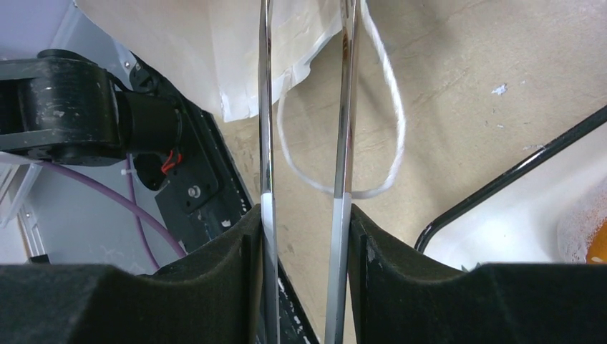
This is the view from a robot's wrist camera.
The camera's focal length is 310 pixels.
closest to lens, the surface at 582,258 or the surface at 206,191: the surface at 582,258
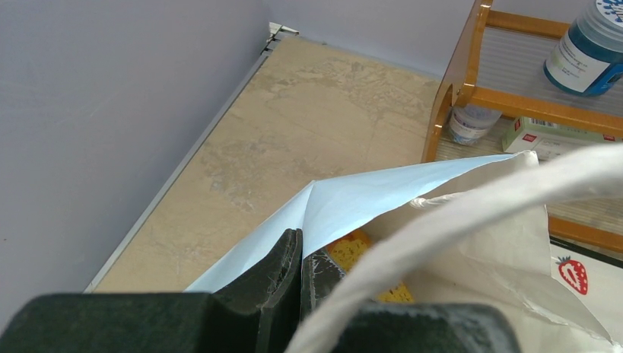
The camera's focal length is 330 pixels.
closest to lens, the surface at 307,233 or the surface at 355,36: the surface at 307,233
